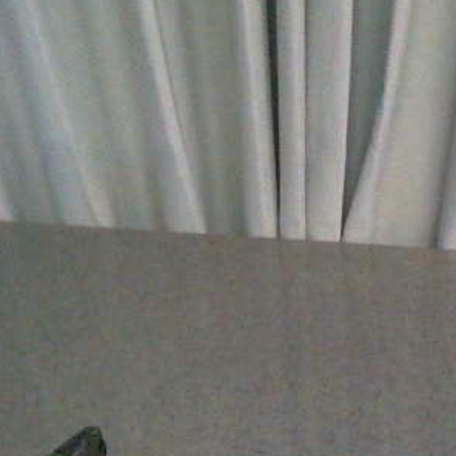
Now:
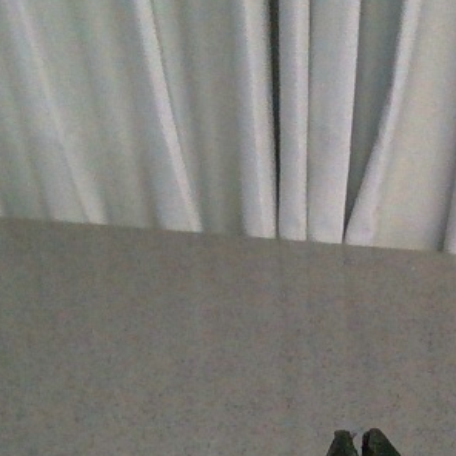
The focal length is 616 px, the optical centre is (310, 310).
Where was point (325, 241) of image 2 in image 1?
[324, 239]
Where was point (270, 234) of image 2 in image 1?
[271, 234]
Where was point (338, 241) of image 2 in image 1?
[336, 239]
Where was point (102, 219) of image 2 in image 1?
[111, 223]
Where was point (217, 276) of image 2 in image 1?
[222, 273]
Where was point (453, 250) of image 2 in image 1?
[446, 246]
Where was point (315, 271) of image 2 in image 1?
[314, 267]
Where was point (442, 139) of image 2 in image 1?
[434, 140]
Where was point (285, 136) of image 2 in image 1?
[285, 139]
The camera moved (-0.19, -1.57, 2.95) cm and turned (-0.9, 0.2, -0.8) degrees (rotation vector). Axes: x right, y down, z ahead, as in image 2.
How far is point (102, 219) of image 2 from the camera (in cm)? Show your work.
In image 1: (111, 223)
Lens distortion: small
Without the rotation = (111, 223) rotated by (0.9, -0.2, 0.8) degrees = (109, 210)
Disparity in y = 210 - 219 = -9 px, too small to triangulate
Depth by eye: about 72.2 cm
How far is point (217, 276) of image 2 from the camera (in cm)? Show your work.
In image 1: (222, 273)
Lens distortion: small
Without the rotation = (222, 273) rotated by (0.9, -0.2, 0.8) degrees = (220, 262)
Disparity in y = 262 - 276 = -14 px
Pixels from centre = 262 - 310 = -48 px
Depth = (focal length * move down - pixels from centre * move ahead) / disparity = (616 * (-1.57) - (-48) * 2.95) / (-14) = (-967.12 - (-141.6)) / (-14) = -825.52 / (-14) = 59.0 cm
